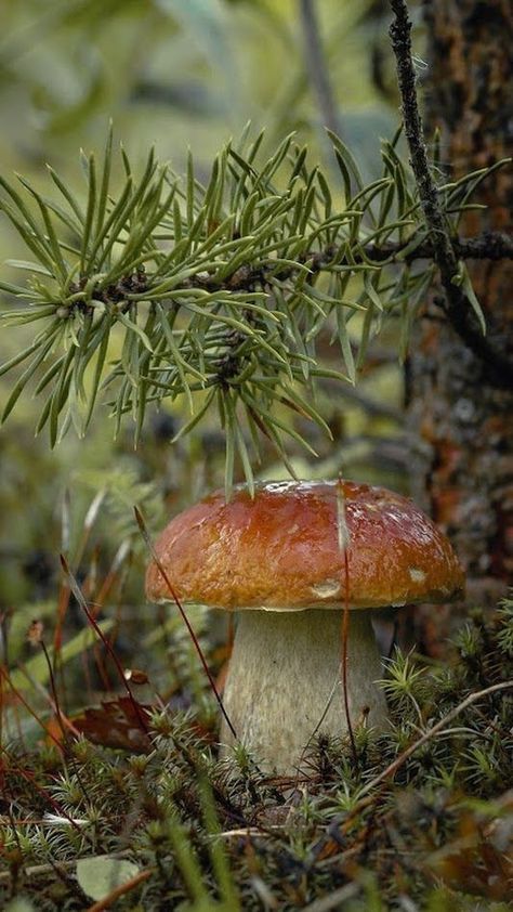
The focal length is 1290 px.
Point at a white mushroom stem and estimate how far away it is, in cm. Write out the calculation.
Location: (299, 682)
Edges: (223, 743), (370, 624)
Span in pixels = sqrt((370 - 223)^2 + (743 - 624)^2) = 189 px
Actual span: about 5.9 cm
Depth = focal length * actual span / span in pixels = 1290 * 5.9 / 189 = 40.3 cm
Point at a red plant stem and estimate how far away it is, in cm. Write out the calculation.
Location: (345, 614)
Edges: (339, 478), (356, 764)
Span in pixels = sqrt((356 - 339)^2 + (764 - 478)^2) = 287 px
Actual span: about 8.1 cm
Depth = focal length * actual span / span in pixels = 1290 * 8.1 / 287 = 36.4 cm
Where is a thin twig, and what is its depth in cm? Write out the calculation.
Location: (184, 615)
Edges: (134, 507), (236, 739)
Span in pixels = sqrt((236 - 134)^2 + (739 - 507)^2) = 253 px
Actual span: about 7.4 cm
Depth = focal length * actual span / span in pixels = 1290 * 7.4 / 253 = 37.7 cm
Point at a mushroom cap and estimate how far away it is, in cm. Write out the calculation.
Location: (304, 550)
Edges: (157, 550), (451, 550)
Span in pixels = 451 - 157 = 294 px
Actual span: about 8.7 cm
Depth = focal length * actual span / span in pixels = 1290 * 8.7 / 294 = 38.2 cm
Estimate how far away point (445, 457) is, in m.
0.493
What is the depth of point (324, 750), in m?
0.373
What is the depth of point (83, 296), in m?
0.338
